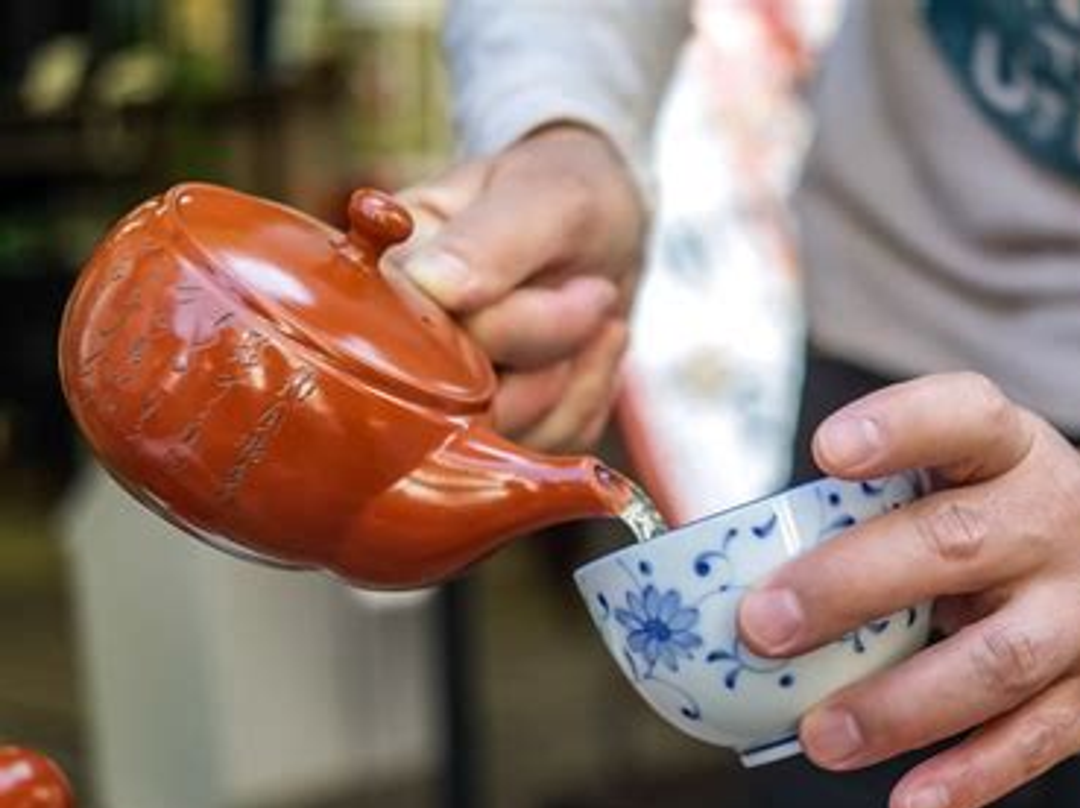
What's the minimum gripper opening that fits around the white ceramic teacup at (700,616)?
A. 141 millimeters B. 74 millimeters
B
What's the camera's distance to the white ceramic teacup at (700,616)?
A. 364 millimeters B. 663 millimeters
B
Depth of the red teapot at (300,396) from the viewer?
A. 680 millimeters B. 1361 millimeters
A
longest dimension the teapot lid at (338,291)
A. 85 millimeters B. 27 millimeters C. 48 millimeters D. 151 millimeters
A
